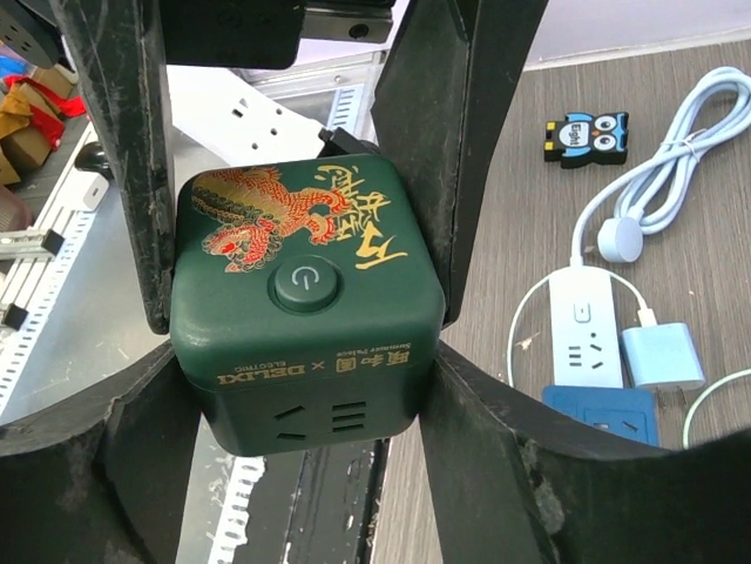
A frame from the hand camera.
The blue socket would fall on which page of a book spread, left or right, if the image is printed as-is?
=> Right
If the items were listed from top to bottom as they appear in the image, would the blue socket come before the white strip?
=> No
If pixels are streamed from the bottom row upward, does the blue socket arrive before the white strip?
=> Yes
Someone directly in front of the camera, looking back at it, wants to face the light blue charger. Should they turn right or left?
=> Left
